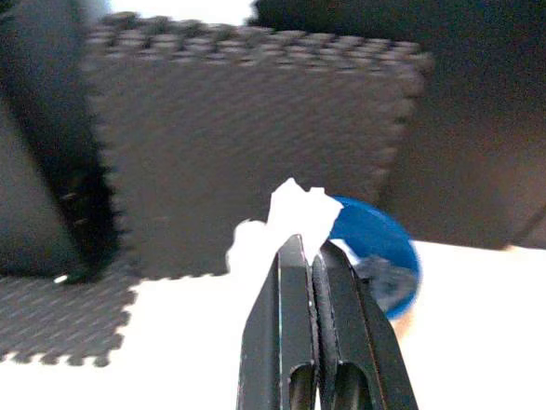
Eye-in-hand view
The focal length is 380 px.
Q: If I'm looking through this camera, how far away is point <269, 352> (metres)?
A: 0.068 m
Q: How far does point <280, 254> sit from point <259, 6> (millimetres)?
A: 656 mm
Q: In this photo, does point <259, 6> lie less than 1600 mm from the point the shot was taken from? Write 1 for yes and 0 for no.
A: 1
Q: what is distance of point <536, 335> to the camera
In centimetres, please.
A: 93.4 cm
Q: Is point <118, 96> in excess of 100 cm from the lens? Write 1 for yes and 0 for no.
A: 0
